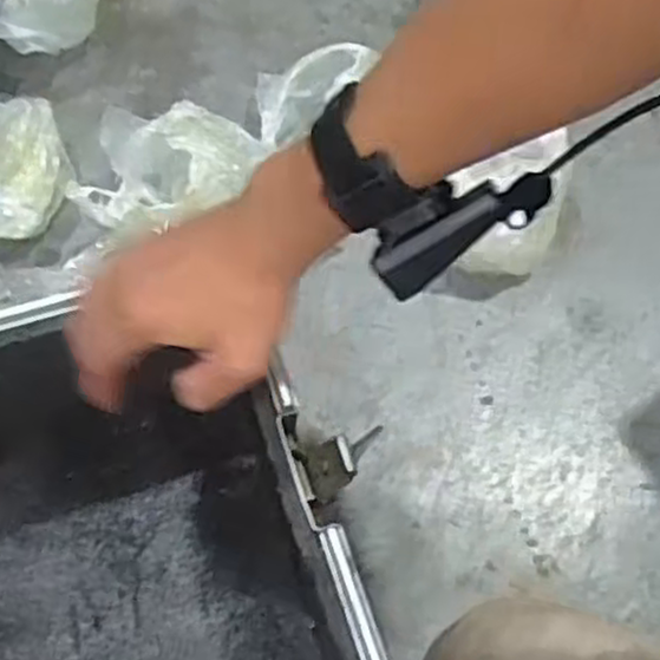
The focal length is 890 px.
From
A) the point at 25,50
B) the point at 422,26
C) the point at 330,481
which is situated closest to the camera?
the point at 422,26

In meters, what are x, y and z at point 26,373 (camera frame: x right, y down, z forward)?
(-0.206, 0.030, 0.595)

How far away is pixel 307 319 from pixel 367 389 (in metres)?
0.080

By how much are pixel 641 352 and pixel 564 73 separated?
479mm

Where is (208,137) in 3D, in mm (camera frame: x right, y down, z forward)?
(-101, -159, 739)

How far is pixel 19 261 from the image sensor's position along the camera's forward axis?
2.546ft

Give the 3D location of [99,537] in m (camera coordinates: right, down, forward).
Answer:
(-0.172, 0.156, 0.654)

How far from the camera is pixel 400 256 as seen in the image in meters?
0.445

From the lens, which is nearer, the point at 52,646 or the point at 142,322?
the point at 142,322

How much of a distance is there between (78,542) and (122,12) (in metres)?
0.540

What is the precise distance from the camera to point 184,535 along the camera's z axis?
2.157ft

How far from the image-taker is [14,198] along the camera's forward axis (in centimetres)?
74.6

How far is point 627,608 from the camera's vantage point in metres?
0.698

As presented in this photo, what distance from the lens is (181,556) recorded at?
2.137ft

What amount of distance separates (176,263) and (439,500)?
1.182 feet

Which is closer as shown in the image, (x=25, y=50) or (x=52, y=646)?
(x=52, y=646)

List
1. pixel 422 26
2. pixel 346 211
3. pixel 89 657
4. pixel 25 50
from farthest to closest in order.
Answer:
pixel 25 50 → pixel 89 657 → pixel 346 211 → pixel 422 26

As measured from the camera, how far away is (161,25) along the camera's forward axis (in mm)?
899

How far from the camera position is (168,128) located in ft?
2.503

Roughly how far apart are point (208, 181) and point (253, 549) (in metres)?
0.293

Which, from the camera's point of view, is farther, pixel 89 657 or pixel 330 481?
pixel 89 657

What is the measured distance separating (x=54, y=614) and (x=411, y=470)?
0.297 metres

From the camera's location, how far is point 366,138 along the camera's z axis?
15.58 inches
